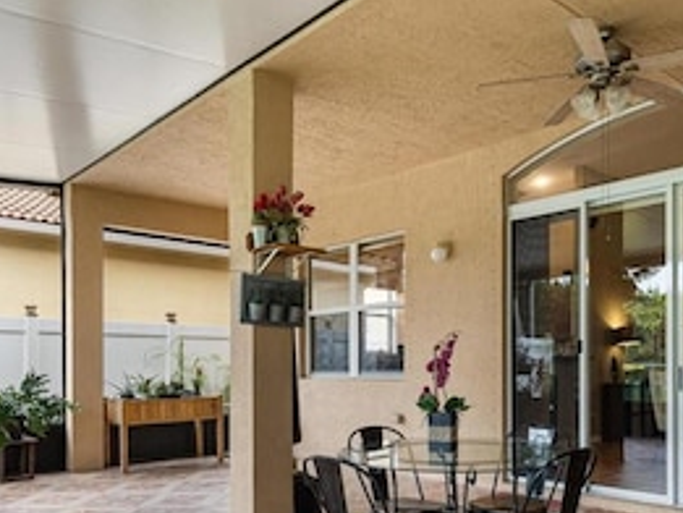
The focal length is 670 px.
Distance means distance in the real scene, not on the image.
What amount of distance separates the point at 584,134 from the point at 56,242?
580cm

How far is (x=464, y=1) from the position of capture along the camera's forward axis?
378 centimetres

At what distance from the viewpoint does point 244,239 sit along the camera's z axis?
15.3ft

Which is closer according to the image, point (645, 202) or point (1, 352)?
point (645, 202)

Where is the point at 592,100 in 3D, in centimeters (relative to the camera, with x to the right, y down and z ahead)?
(142, -84, 376)

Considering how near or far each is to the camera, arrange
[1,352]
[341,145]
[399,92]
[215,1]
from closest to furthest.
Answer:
[215,1] < [399,92] < [341,145] < [1,352]

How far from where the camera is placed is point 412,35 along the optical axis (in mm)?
4178

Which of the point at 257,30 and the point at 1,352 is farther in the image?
the point at 1,352

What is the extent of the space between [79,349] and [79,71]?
3.65 meters

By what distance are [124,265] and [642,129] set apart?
6140mm

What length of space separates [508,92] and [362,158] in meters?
1.94

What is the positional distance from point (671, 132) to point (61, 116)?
15.8 feet

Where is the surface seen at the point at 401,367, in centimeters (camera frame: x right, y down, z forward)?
(67, 121, 691)

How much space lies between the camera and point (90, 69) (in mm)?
4862

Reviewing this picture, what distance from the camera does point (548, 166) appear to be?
5893 mm

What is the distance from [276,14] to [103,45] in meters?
1.20

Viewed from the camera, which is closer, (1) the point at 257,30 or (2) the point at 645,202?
(1) the point at 257,30

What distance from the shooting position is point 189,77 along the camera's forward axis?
496cm

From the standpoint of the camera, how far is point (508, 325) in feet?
19.4

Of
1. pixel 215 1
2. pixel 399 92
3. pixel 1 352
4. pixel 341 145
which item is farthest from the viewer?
pixel 1 352

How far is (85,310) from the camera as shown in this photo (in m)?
7.63

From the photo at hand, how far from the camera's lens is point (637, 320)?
5.04 meters

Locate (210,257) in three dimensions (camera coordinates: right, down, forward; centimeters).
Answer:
(-170, 9, 918)
